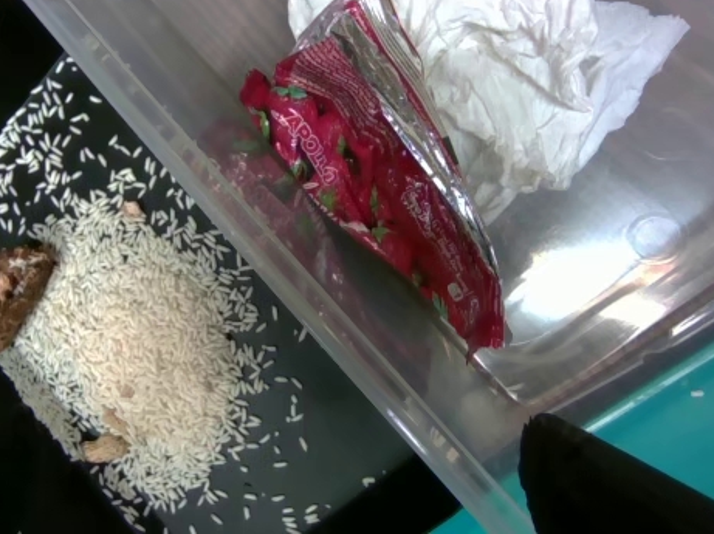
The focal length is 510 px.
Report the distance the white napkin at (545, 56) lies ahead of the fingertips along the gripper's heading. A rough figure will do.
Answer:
105 mm.
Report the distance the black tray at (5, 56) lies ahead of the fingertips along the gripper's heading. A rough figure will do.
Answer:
173 mm.
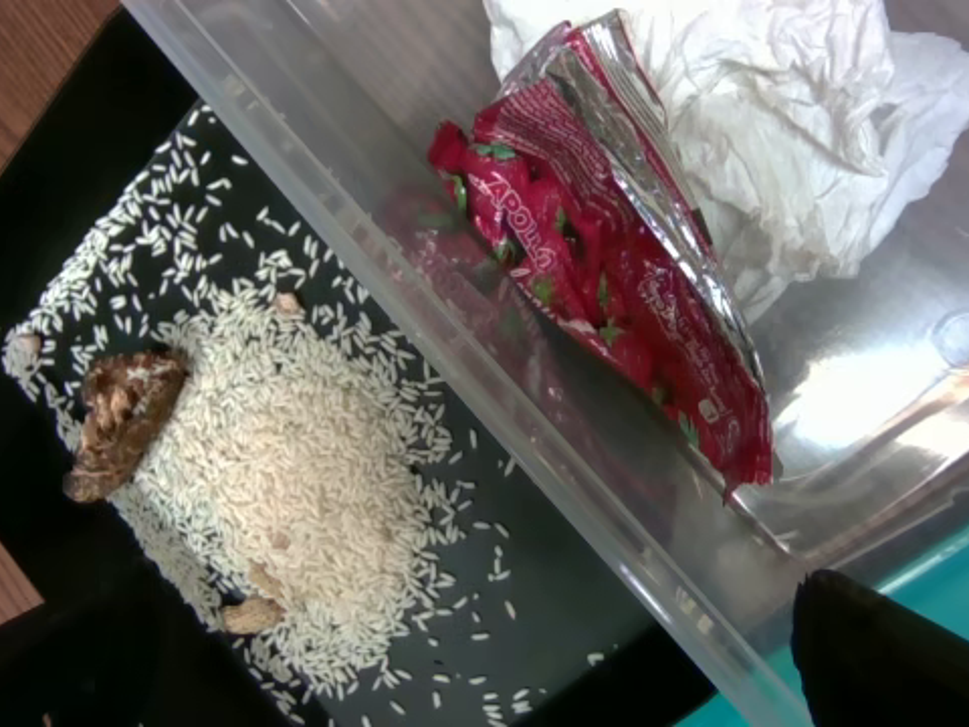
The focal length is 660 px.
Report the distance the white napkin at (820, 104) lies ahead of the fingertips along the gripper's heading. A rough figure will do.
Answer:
105 mm.
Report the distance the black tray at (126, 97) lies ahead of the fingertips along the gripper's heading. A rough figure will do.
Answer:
174 mm.
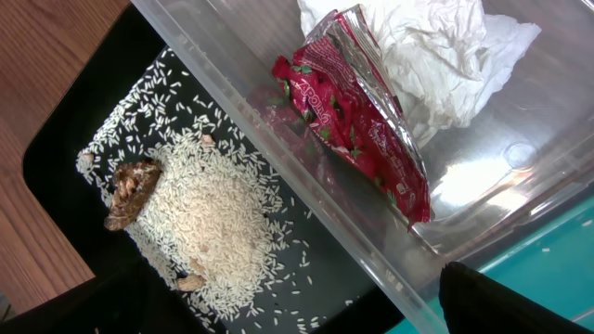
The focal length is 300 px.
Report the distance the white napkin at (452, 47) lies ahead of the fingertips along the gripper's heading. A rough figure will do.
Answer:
105 mm.
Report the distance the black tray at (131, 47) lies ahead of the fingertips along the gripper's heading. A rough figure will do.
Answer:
173 mm.
